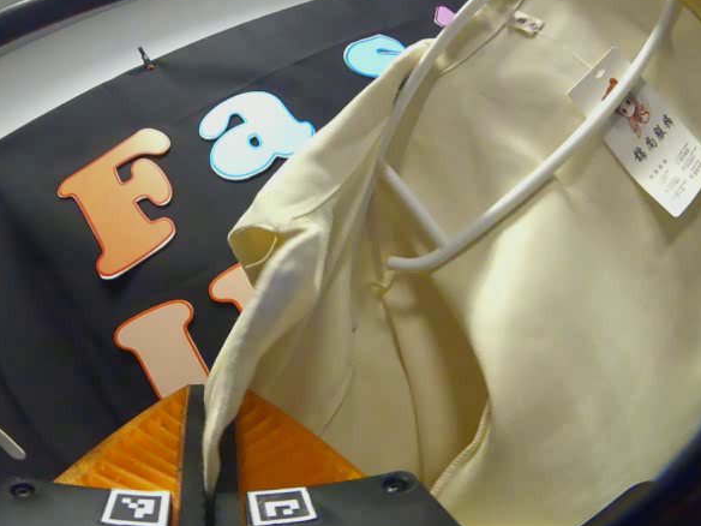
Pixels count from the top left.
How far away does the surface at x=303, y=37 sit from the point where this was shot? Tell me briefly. The depth of the surface at x=303, y=37 is 33.6 inches.
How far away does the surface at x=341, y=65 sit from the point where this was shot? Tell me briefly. The depth of the surface at x=341, y=65 is 32.2 inches.
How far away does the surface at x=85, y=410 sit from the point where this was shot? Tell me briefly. The depth of the surface at x=85, y=410 is 21.8 inches.
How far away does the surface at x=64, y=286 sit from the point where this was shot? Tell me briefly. The depth of the surface at x=64, y=286 is 23.9 inches.
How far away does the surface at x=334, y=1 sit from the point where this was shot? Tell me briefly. The depth of the surface at x=334, y=1 is 36.6 inches.
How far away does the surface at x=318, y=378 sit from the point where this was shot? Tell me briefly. The depth of the surface at x=318, y=378 is 7.3 inches.
